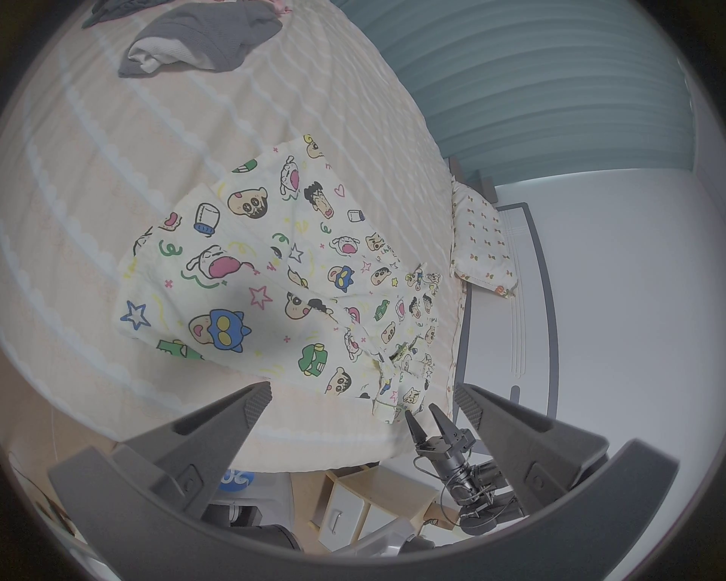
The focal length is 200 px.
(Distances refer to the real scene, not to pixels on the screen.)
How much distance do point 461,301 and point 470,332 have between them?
167mm

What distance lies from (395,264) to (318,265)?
214 mm

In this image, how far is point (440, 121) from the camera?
41.42 inches

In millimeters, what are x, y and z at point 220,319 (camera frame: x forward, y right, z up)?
(162, -135, -28)

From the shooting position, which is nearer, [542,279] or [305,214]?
[305,214]

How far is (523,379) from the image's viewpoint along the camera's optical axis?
2.117 feet

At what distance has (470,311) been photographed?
0.966 meters

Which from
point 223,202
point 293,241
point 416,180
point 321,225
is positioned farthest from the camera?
point 416,180

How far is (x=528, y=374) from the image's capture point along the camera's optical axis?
646 millimetres

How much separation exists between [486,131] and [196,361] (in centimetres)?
179.3

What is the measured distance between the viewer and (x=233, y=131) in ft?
0.594

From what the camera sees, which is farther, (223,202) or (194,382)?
(223,202)

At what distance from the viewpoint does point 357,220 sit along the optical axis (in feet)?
1.142

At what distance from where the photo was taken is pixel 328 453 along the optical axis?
264 mm

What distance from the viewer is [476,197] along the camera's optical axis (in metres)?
1.003

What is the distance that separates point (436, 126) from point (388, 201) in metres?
1.255

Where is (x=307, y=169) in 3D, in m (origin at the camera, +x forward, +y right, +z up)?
(0.270, -0.085, 0.189)

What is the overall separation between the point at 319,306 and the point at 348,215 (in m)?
0.180

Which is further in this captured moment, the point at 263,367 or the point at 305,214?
the point at 305,214

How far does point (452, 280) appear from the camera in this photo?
818 millimetres

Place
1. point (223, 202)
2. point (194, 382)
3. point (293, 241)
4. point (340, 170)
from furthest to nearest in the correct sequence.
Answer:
point (340, 170)
point (293, 241)
point (223, 202)
point (194, 382)

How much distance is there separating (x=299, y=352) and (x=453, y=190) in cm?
121.8

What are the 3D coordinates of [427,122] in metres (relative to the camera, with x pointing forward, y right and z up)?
(1.090, 0.465, 1.197)
